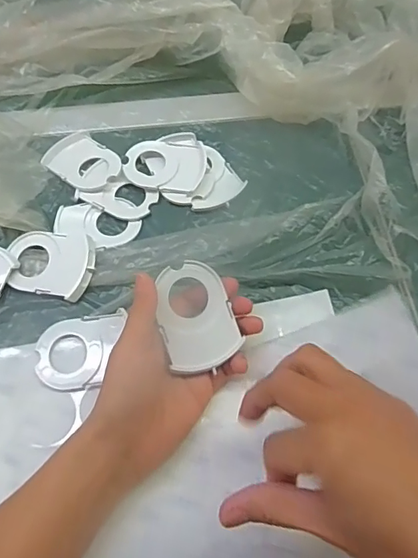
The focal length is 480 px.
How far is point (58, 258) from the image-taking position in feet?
1.350

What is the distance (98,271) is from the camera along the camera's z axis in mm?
413

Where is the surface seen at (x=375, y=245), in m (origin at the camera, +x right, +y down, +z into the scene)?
(0.141, -0.033, 0.426)

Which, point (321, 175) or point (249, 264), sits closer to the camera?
point (249, 264)

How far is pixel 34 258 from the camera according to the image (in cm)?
41.4

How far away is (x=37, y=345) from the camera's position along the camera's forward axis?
0.385 meters

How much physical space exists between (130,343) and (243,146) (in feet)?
0.798

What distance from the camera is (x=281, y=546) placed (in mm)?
333

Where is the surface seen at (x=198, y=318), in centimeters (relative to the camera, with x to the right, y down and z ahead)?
(-1.0, 2.5, 36.3)

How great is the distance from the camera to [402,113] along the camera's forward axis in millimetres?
469

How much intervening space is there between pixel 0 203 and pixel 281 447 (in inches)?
12.38

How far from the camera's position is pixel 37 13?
44.0 centimetres

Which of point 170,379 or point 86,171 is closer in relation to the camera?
point 170,379

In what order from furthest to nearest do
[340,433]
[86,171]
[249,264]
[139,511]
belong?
[86,171] > [249,264] > [139,511] > [340,433]

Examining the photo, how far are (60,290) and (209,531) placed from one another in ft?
0.675

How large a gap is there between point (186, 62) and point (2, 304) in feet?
1.006

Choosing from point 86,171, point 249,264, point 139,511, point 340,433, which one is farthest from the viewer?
point 86,171

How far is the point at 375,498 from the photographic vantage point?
23.4 cm

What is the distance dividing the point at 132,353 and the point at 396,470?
0.555ft

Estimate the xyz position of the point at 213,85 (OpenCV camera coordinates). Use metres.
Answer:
(0.004, -0.217, 0.508)

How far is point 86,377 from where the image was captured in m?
0.377

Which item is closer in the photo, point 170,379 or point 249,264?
point 170,379

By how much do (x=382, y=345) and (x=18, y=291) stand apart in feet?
0.937
